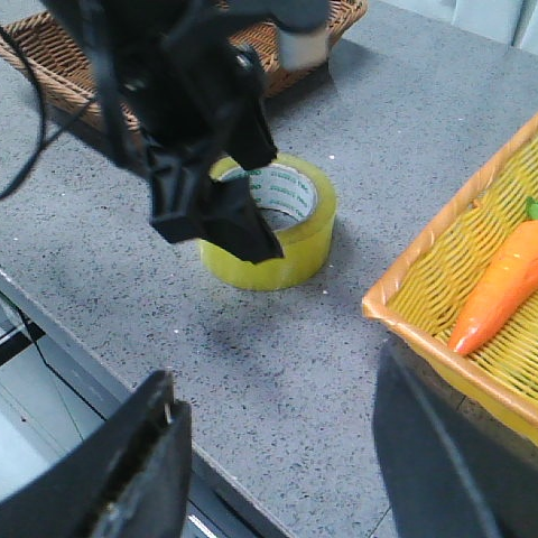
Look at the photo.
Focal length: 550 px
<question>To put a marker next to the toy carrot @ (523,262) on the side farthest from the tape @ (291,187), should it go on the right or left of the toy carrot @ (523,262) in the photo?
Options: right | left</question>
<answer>right</answer>
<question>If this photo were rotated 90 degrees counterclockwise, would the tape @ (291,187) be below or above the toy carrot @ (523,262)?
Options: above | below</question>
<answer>below</answer>
